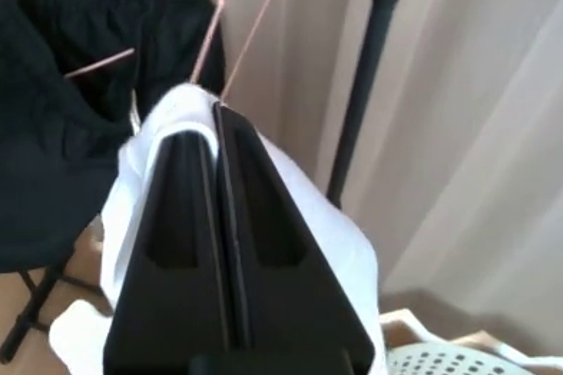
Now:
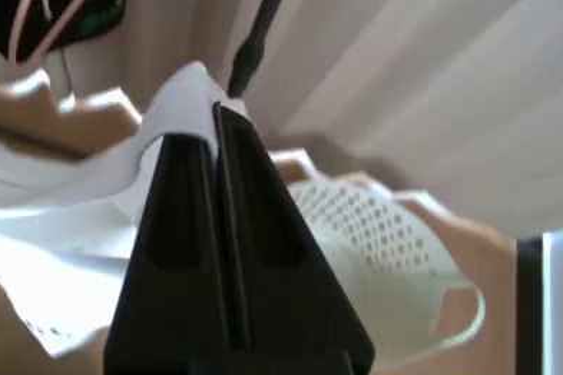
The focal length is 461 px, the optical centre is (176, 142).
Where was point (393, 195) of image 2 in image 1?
[528, 360]
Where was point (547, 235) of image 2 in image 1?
out of view
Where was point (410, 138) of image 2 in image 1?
[530, 292]
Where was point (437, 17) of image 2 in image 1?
[523, 166]
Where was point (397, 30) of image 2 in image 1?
[483, 180]
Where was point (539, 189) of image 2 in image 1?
out of view
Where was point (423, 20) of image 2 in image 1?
[508, 169]
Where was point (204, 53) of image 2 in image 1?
hidden
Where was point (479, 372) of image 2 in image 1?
out of view
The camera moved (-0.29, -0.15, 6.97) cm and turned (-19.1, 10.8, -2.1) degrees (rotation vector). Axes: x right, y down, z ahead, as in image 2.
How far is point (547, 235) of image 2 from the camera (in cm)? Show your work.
In image 1: out of view, so can't triangulate
Depth by eye ≈ 119.5 cm
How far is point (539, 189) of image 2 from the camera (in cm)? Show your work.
In image 1: out of view, so can't triangulate
Depth by eye ≈ 106.5 cm
